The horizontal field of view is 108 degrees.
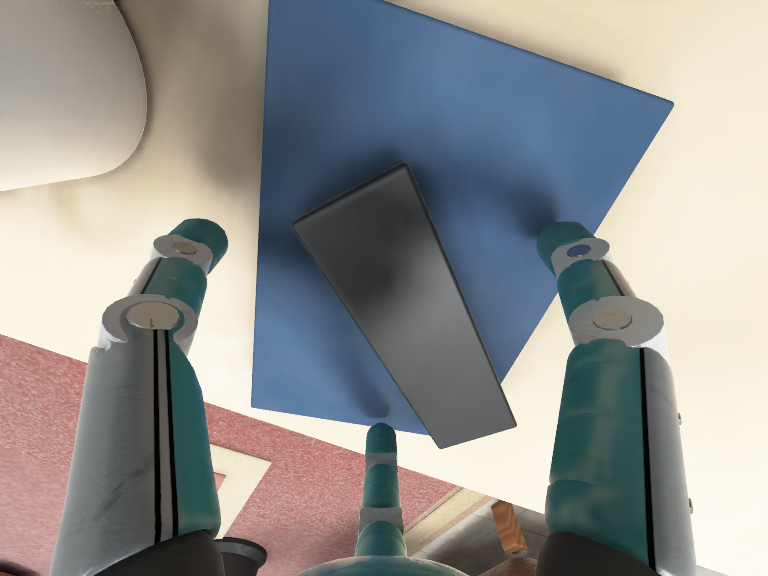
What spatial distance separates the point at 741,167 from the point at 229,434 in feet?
4.555

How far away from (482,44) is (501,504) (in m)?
1.793

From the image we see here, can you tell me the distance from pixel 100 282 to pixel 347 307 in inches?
6.46

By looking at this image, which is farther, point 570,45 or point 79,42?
point 570,45

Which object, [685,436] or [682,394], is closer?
[682,394]

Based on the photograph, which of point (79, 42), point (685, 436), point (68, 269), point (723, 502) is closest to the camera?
point (79, 42)

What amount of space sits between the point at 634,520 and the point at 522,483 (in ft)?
1.012

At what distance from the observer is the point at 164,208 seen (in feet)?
0.496

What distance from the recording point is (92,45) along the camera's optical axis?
0.323 feet

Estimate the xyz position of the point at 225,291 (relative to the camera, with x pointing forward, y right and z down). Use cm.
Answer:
(17.5, -9.9, 0.2)

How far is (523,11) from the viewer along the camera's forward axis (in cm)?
11.5

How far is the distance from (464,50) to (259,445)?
4.478 ft

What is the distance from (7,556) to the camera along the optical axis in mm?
1597

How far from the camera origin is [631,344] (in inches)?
2.32

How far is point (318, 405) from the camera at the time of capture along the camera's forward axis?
0.595ft

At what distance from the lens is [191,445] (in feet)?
0.165

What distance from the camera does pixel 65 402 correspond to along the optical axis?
3.304ft

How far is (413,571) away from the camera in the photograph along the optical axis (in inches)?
1.08

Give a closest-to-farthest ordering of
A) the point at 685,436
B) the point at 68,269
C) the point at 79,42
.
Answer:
the point at 79,42 < the point at 68,269 < the point at 685,436

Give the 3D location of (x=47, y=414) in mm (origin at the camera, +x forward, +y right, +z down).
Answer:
(1036, -1238, 466)

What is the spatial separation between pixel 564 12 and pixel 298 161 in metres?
0.125

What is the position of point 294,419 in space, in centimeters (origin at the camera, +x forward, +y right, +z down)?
(23.3, -7.4, 10.9)
